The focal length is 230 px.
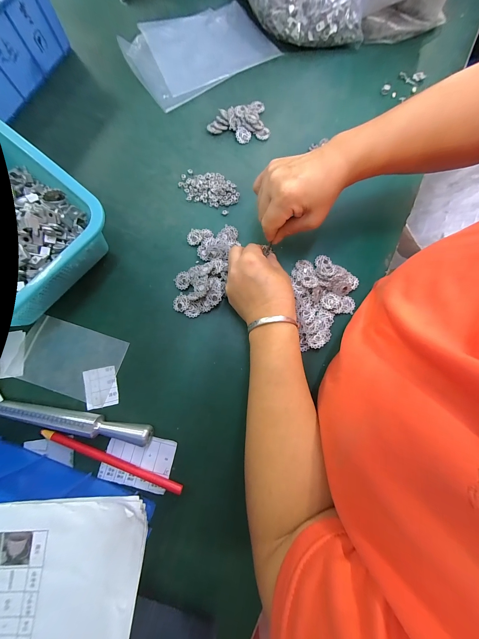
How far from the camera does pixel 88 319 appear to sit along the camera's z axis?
289 mm

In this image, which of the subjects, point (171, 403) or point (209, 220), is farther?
point (209, 220)

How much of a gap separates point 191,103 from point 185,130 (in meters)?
0.051

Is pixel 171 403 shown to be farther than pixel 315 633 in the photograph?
Yes

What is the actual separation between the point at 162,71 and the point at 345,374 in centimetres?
52.7

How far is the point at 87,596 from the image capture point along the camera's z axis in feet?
0.521

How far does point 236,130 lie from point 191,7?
0.322 metres

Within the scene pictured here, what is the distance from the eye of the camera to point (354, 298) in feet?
0.999

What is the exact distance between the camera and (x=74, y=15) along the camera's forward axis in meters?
0.417

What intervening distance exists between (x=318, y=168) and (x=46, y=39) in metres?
0.484

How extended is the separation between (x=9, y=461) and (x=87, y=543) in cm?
13.4

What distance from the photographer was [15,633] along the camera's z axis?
152mm

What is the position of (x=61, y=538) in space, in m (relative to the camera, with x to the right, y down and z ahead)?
(-0.128, 0.157, 0.164)

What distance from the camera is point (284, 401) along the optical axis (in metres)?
0.203

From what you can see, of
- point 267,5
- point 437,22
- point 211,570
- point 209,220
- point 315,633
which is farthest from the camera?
point 437,22

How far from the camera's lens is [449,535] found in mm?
91

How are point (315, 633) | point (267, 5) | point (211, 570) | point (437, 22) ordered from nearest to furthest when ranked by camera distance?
point (315, 633) < point (211, 570) < point (267, 5) < point (437, 22)

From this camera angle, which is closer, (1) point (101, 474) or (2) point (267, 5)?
(1) point (101, 474)

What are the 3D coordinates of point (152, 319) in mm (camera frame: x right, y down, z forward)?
(-112, 0, 293)

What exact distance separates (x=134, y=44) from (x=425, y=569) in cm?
67.7

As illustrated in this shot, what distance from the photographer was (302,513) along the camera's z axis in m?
0.165

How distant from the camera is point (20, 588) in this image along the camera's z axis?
0.509 ft

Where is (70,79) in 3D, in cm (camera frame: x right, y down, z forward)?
(-28.1, -39.9, 37.8)
